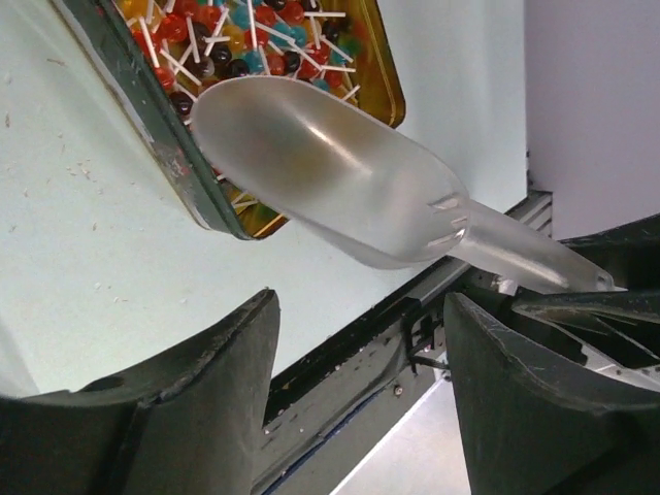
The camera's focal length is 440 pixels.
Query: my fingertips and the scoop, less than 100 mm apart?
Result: yes
